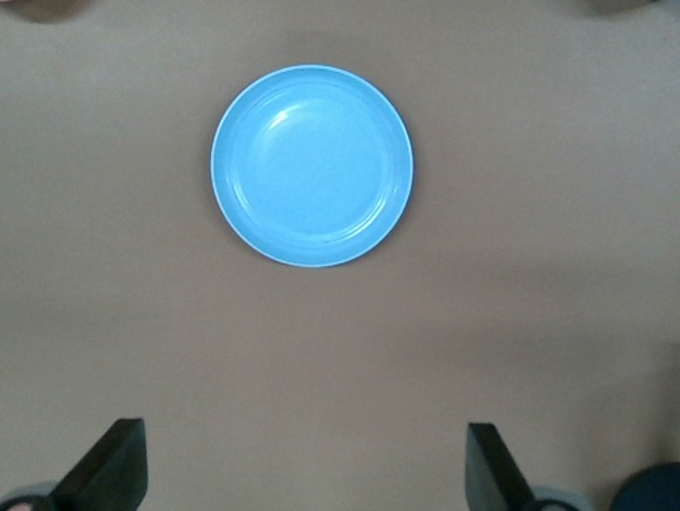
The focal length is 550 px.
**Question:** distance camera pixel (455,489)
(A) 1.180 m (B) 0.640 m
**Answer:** B

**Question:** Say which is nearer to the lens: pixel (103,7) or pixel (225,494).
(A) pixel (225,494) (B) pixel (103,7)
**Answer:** B

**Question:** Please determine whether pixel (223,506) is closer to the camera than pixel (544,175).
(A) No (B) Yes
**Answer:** A

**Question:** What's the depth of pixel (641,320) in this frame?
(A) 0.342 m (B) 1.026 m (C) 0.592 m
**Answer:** C

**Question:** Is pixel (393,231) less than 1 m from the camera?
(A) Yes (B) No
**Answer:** A

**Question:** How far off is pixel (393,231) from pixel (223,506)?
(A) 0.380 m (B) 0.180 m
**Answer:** A

